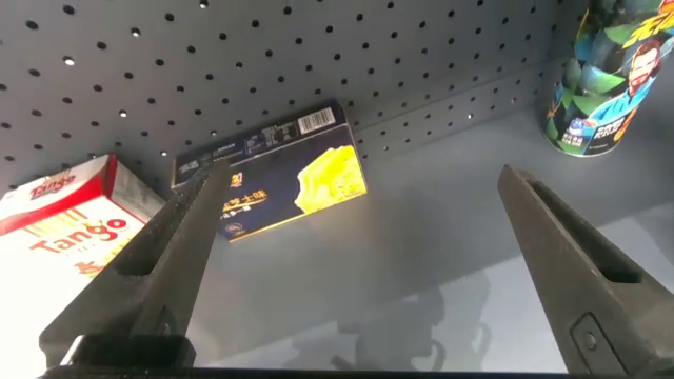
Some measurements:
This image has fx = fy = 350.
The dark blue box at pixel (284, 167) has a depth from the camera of 30.7 cm.
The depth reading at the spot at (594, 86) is 26.9 cm.
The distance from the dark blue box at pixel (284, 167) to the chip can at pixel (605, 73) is 25.8 cm.
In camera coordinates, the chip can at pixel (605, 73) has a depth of 25.7 cm.
